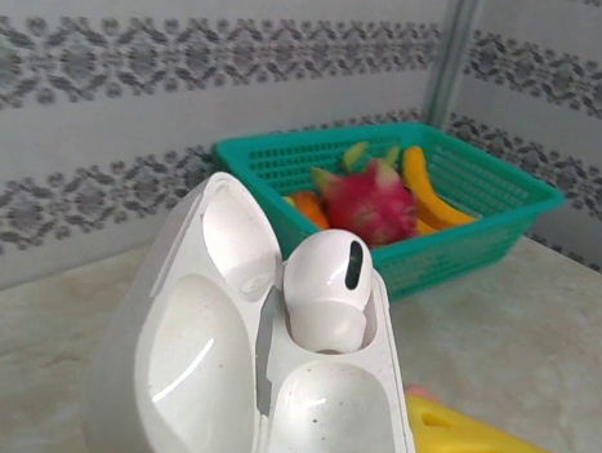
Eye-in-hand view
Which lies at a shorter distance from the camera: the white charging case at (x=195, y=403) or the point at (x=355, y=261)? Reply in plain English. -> The white charging case at (x=195, y=403).
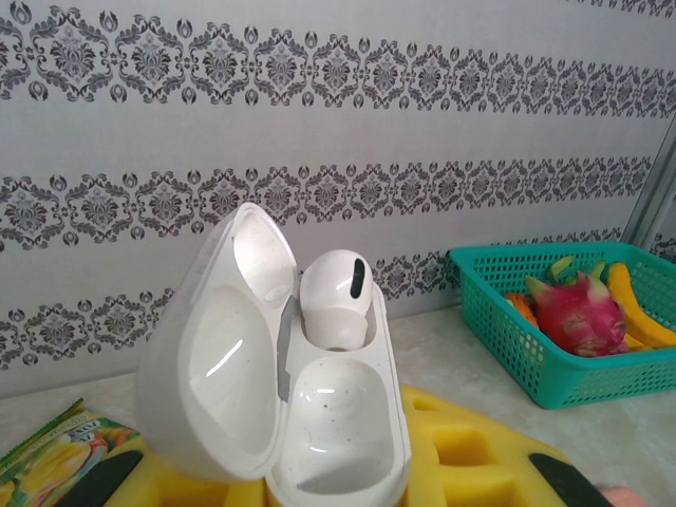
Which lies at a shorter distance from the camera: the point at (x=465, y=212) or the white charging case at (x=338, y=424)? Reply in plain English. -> The white charging case at (x=338, y=424).
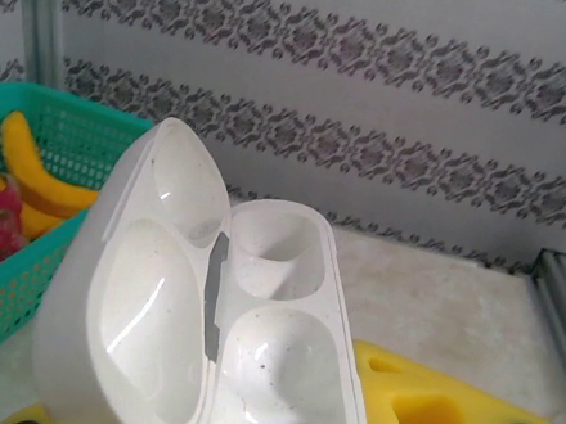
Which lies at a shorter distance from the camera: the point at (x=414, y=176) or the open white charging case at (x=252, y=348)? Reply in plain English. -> The open white charging case at (x=252, y=348).
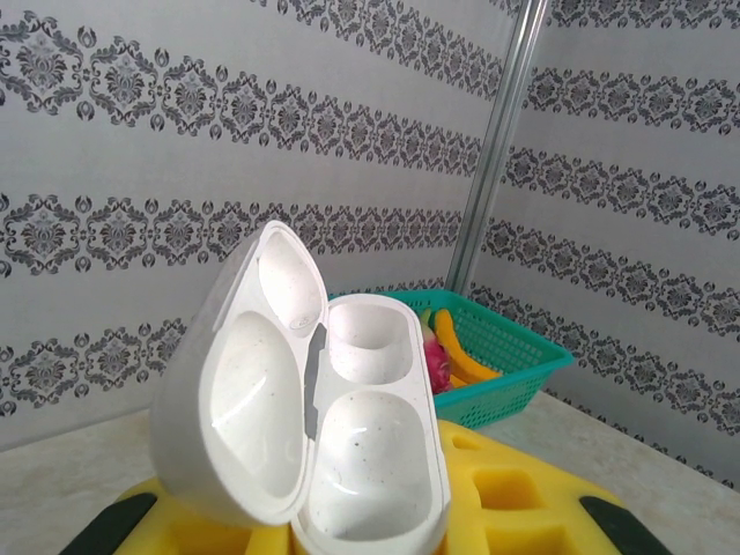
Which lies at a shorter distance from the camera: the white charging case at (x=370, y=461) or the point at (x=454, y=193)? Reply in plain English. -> The white charging case at (x=370, y=461).
